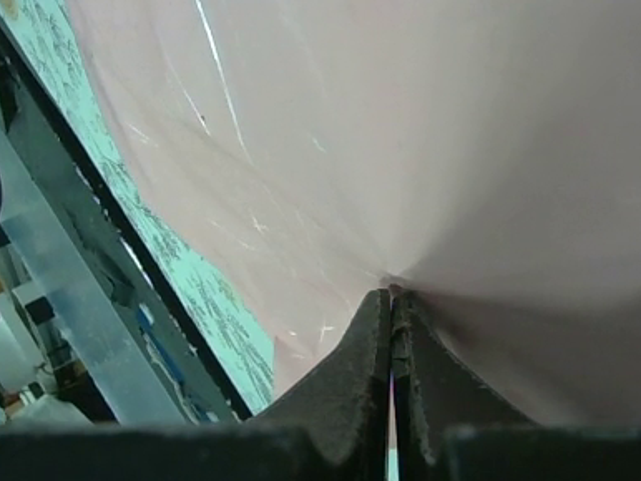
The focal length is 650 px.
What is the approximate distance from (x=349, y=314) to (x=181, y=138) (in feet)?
0.268

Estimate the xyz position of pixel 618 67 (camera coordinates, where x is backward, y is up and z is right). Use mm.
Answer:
(-82, 23, 39)

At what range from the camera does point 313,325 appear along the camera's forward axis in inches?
7.64

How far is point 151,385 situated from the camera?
484mm

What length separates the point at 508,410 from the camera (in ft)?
0.265

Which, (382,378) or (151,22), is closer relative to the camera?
(382,378)

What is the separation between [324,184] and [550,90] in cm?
7.1

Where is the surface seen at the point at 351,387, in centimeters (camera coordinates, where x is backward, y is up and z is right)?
(-9.1, -2.0, 0.4)

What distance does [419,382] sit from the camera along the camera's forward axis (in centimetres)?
9.2

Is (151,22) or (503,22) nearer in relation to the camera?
(503,22)

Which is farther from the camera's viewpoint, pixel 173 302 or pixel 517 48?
pixel 173 302

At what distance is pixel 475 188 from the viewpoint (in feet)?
0.373

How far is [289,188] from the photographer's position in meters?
0.169

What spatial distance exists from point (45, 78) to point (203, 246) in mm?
160

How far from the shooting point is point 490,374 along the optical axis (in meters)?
0.137

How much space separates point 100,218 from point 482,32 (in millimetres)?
315

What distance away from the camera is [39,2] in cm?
28.0

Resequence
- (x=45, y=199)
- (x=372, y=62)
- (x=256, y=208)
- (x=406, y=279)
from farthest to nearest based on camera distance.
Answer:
(x=45, y=199)
(x=256, y=208)
(x=406, y=279)
(x=372, y=62)

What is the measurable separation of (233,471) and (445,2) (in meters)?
0.087

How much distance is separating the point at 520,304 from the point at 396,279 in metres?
0.035

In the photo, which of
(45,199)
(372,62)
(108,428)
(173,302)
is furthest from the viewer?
(45,199)

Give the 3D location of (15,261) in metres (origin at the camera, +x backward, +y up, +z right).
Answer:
(-0.887, -0.026, -0.388)

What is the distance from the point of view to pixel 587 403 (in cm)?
11.6
